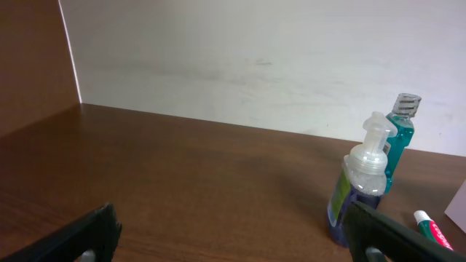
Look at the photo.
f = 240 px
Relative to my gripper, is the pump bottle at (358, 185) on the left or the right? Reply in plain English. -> With the gripper as reference, the pump bottle at (358, 185) sits to the right.
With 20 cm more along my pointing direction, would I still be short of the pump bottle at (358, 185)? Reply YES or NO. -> NO
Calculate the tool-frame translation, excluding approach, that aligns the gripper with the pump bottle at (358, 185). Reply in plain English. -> The sideways and vertical offset from the gripper's axis to the pump bottle at (358, 185) is 15.1 cm to the right and 11.0 cm down.
